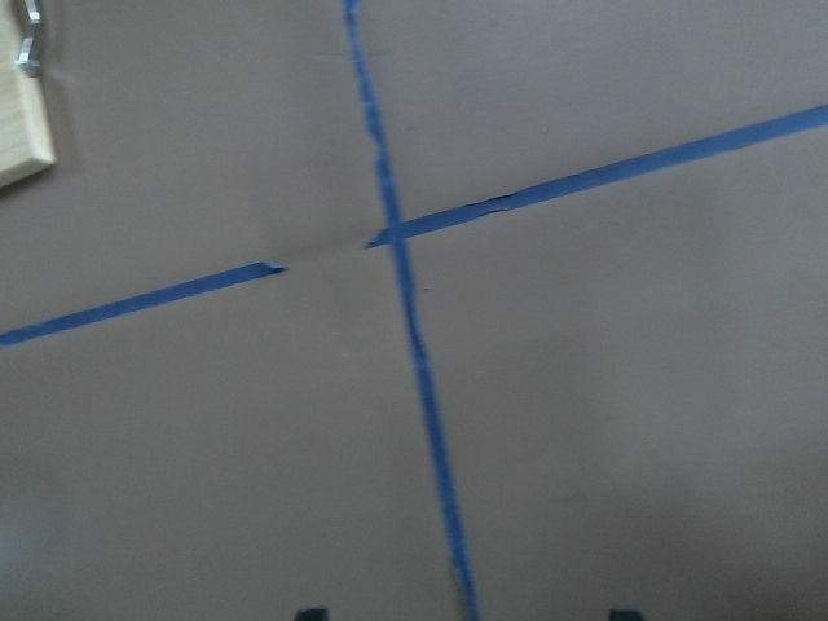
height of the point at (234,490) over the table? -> 0 millimeters.
